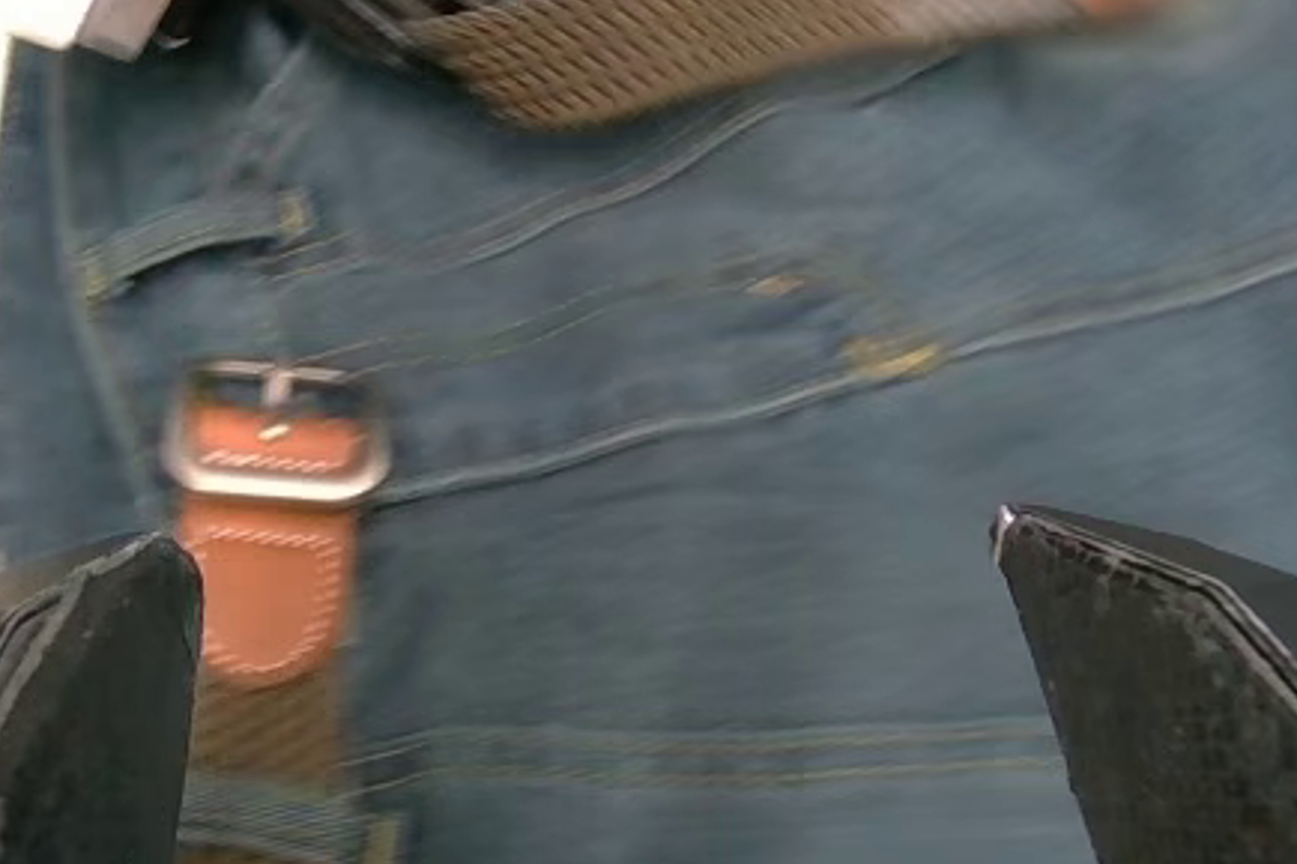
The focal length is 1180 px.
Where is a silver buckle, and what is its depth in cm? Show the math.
Location: (255, 482)
Edge pixels: (164, 422), (387, 444)
Size in the image = √((387 − 164)² + (444 − 422)²) = 224 px
Physical size ≈ 4.5 cm
Distance = focal length × physical size / size in the image = 1180 × 4.5 / 224 = 23.7 cm
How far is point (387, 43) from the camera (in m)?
0.282
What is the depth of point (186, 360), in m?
0.260
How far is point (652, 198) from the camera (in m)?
0.286
